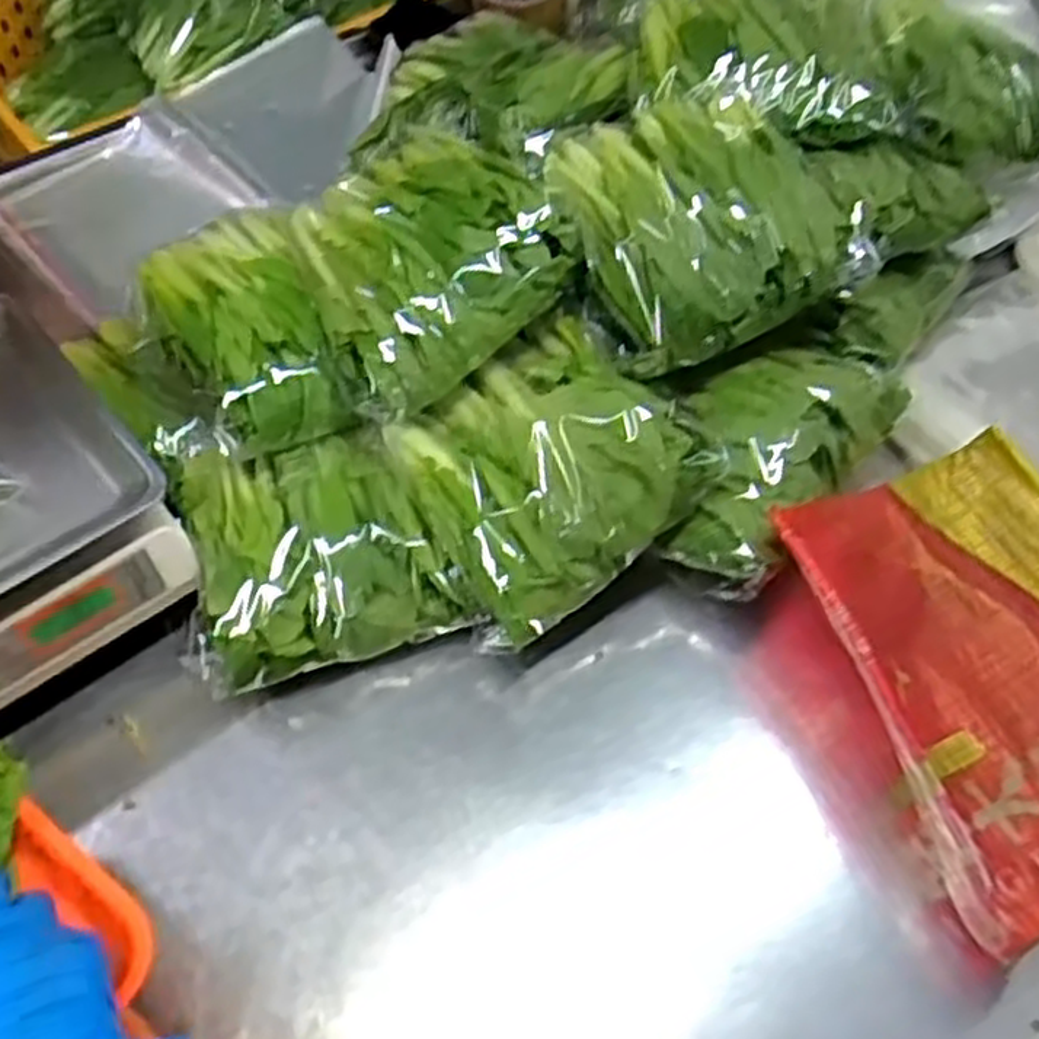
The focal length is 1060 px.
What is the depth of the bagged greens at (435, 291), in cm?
72.8
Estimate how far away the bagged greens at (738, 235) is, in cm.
77.8
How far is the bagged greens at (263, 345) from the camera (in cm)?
74.6
